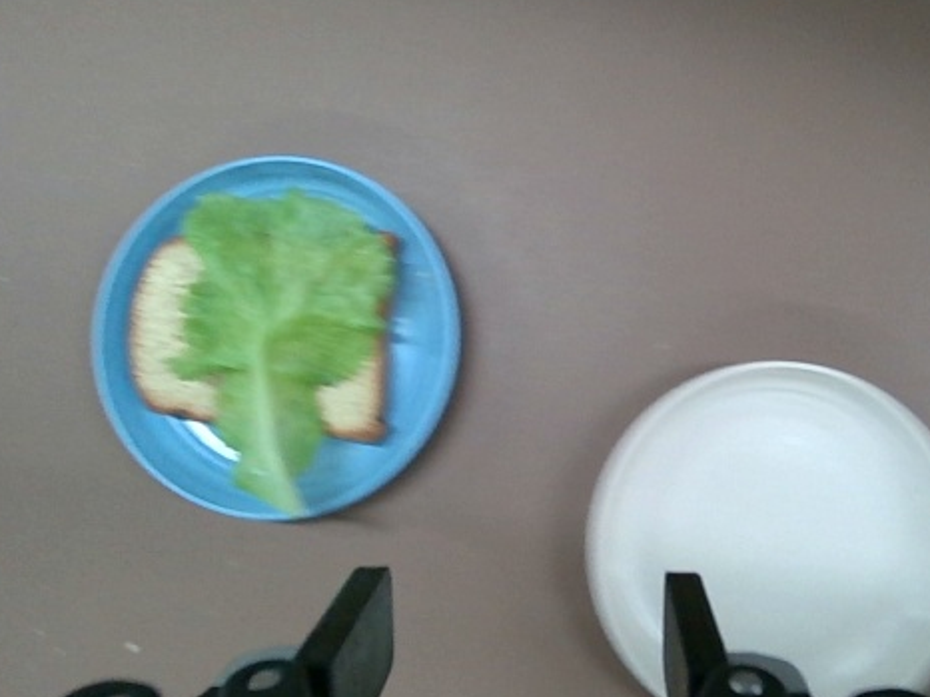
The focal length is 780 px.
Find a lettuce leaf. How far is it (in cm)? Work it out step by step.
Location: (294, 284)
Edge pixels: (217, 426), (316, 201)
Span in the image = sqrt((316 - 217)^2 + (426 - 201)^2) = 246 px
Real span ≈ 12.7 cm
Distance = focal length * real span / span in the image = 780 * 12.7 / 246 = 40.3 cm
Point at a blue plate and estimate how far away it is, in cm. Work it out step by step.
Location: (174, 450)
Edge pixels: (92, 337), (460, 337)
Span in the image = 460 - 92 = 368 px
Real span ≈ 20.1 cm
Distance = focal length * real span / span in the image = 780 * 20.1 / 368 = 42.6 cm
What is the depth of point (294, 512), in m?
0.369
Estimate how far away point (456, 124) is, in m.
0.453
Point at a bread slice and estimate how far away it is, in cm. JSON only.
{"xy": [352, 406], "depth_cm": 41.8}
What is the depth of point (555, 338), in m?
0.441
